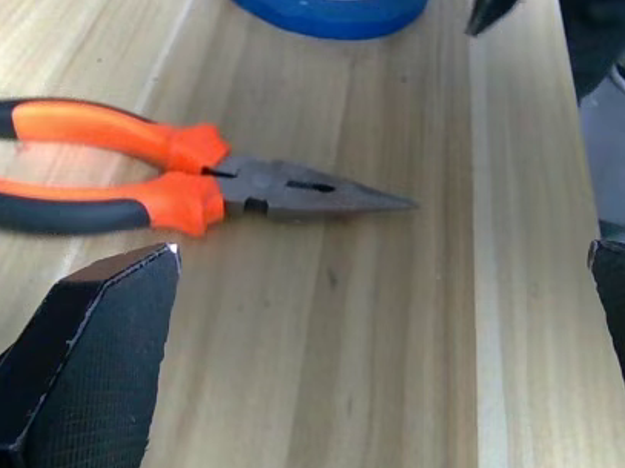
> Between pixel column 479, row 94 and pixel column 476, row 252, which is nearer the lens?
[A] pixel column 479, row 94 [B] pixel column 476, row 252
B
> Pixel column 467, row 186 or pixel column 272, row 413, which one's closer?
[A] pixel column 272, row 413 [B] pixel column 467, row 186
A
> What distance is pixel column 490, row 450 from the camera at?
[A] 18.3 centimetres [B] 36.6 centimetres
A
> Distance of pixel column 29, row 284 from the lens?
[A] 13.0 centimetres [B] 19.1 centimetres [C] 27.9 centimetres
B
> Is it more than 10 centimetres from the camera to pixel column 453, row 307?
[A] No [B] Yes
B
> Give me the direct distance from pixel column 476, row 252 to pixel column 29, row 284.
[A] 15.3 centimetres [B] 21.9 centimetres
A
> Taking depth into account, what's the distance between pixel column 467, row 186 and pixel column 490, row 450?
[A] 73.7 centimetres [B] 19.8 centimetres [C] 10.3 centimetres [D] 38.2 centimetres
C
